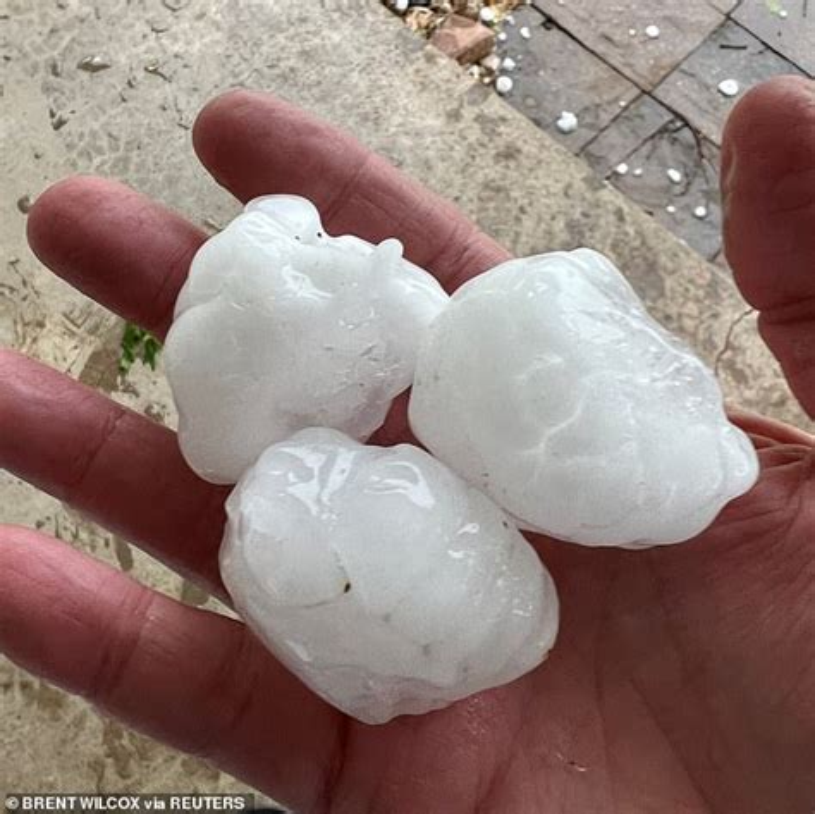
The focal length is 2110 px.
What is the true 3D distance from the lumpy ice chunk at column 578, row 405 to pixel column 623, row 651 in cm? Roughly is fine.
about 6 cm
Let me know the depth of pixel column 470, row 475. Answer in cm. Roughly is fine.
about 37 cm
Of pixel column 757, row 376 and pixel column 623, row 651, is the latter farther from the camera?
no
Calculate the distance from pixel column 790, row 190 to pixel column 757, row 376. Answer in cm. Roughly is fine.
about 17 cm
